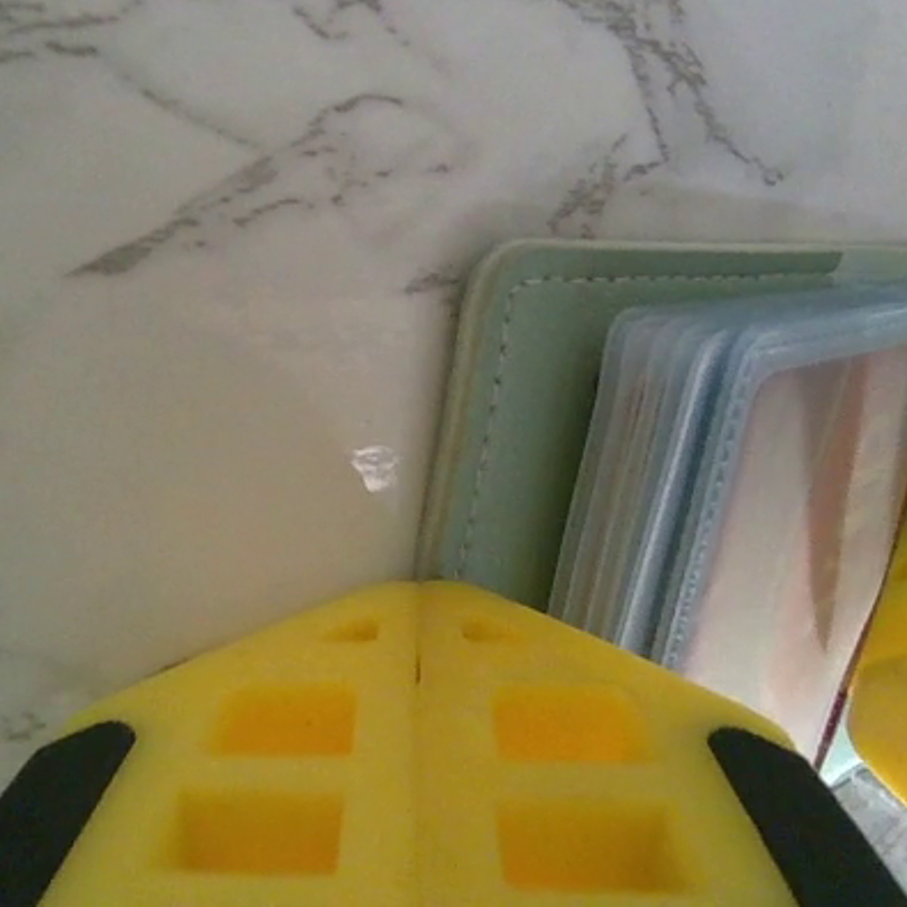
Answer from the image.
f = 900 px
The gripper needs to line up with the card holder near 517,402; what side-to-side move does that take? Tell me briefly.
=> Maybe 0.4 inches to the right.
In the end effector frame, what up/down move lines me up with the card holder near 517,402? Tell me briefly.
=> 1.0 inches up.
